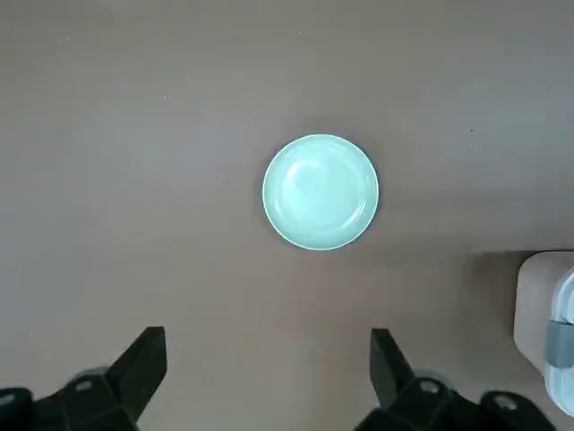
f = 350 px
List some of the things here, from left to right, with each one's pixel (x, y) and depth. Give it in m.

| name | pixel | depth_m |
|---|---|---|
| mint green plate | [320, 192] | 0.612 |
| white plastic container | [545, 282] | 0.513 |

